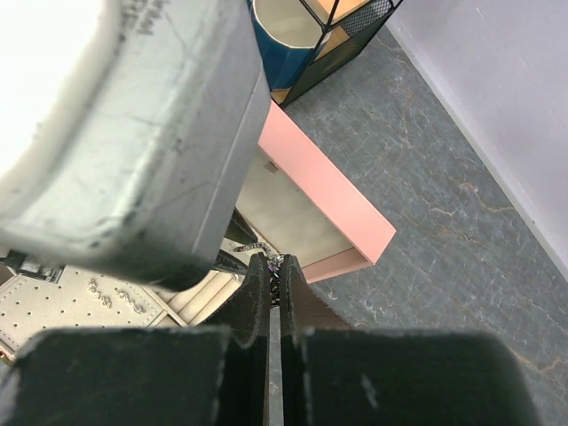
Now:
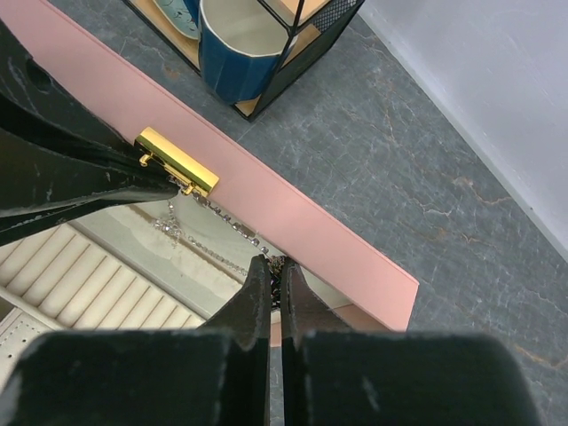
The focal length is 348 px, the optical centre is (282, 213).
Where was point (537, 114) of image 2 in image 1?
[542, 130]
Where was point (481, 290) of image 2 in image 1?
[476, 288]
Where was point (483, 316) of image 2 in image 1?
[475, 312]
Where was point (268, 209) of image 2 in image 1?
[294, 138]
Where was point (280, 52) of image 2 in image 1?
[313, 47]
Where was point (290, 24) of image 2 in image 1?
[324, 22]
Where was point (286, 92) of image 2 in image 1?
[315, 88]
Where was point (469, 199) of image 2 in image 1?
[472, 203]
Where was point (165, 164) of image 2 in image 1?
moved
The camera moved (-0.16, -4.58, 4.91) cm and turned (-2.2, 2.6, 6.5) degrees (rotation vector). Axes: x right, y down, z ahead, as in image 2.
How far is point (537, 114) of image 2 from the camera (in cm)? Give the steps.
Same point in image 1: (542, 130)
Lens distortion: small
With the camera's turn undone = (542, 130) rotated by (2.2, -2.6, -6.5) degrees = (510, 91)
Disparity in x = 510 - 537 = -27 px
Pixels from centre = 510 - 282 = 228 px
Depth = (focal length * move right - pixels from centre * move ahead) / disparity = (348 * (-0.16) - 228 * 4.91) / (-27) = (-55.68 - 1119.48) / (-27) = -1175.16 / (-27) = 43.5 cm
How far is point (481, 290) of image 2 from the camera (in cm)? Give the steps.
Same point in image 1: (476, 288)
Lens distortion: small
With the camera's turn undone = (476, 288) rotated by (2.2, -2.6, -6.5) degrees = (461, 252)
Disparity in y = 252 - 290 = -38 px
Pixels from centre = 252 - 213 = 39 px
Depth = (focal length * move down - pixels from centre * move ahead) / disparity = (348 * (-4.58) - 39 * 4.91) / (-38) = (-1593.84 - 191.49) / (-38) = -1785.33 / (-38) = 47.0 cm
